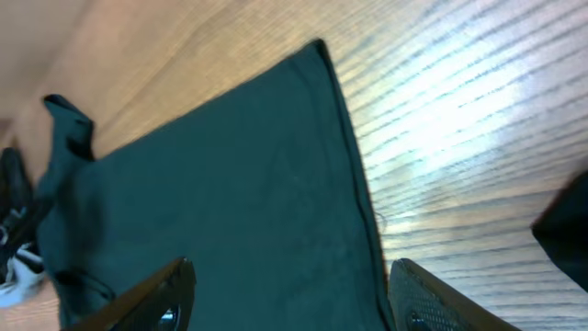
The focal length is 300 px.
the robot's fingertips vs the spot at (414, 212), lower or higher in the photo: Lower
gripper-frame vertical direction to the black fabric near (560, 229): Down
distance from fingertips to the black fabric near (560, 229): 146 millimetres
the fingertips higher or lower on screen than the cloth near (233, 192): Lower
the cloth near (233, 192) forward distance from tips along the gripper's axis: 169 millimetres
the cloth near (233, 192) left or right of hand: Left
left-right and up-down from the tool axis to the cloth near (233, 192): Left 55 millimetres / down 68 millimetres
